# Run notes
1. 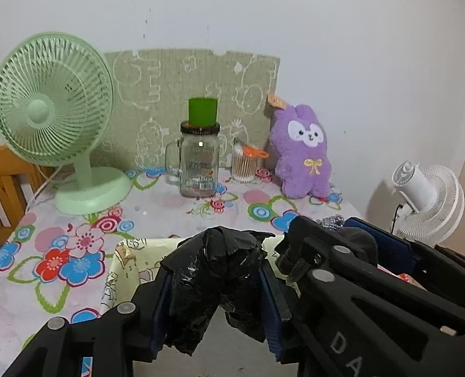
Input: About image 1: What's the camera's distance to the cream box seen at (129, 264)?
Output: 207 millimeters, roughly.
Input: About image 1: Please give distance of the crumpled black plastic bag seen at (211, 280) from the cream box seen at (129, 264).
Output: Straight line: 151 millimeters.
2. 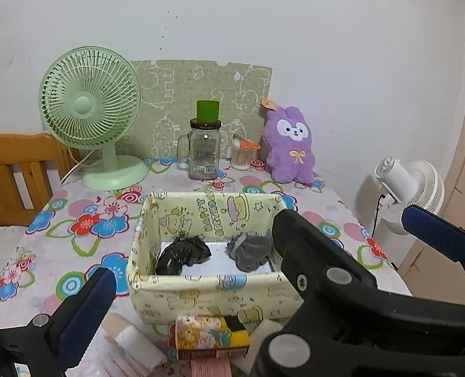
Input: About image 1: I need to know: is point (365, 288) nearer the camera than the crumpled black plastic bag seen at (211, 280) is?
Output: Yep
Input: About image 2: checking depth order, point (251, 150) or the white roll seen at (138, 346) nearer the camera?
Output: It looks like the white roll seen at (138, 346) is nearer.
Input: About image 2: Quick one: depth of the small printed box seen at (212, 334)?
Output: Roughly 209 millimeters from the viewpoint.
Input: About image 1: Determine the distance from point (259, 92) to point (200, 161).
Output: Estimated: 237 millimeters.
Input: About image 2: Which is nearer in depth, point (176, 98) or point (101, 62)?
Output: Point (101, 62), it seems.
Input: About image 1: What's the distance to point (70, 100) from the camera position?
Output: Roughly 256 millimeters from the viewpoint.
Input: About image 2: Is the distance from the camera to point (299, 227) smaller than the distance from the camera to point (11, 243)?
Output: Yep
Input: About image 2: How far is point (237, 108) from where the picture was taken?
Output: Roughly 658 millimeters from the viewpoint.
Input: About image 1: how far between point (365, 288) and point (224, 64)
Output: roughly 524 millimeters
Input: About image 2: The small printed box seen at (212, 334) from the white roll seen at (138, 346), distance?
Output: It comes to 88 millimeters.
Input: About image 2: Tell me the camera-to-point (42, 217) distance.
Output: 384 millimeters from the camera.
